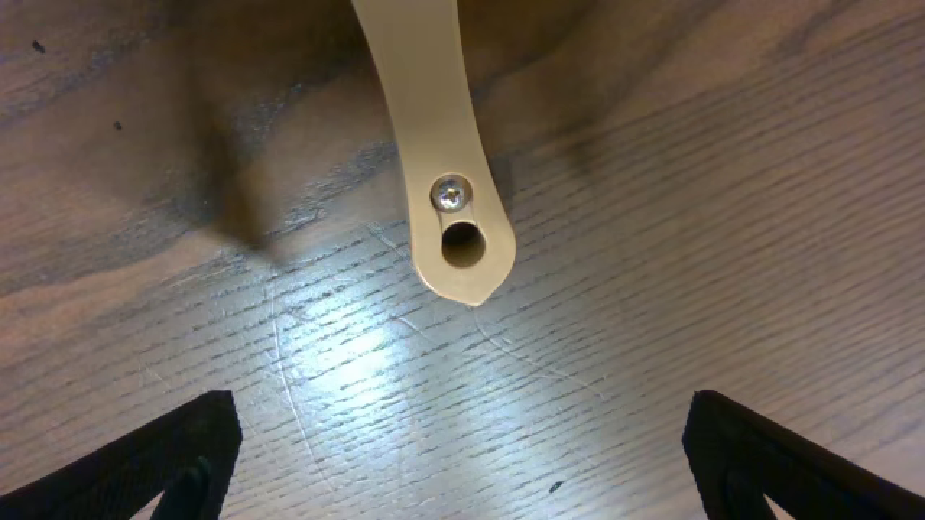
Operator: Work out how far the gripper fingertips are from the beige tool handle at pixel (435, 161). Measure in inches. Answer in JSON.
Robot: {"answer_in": 2.2}
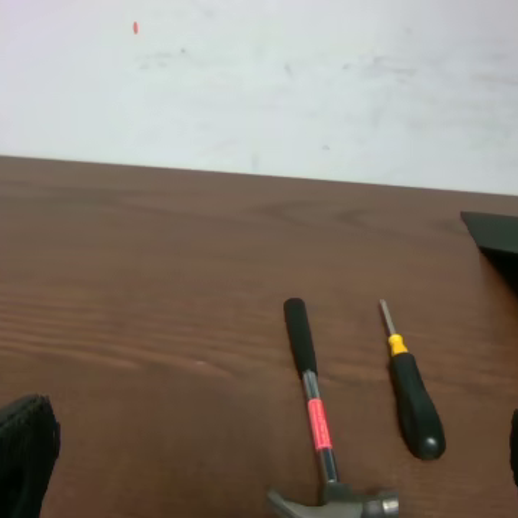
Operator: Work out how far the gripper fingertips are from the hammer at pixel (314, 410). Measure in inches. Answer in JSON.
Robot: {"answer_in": 7.8}
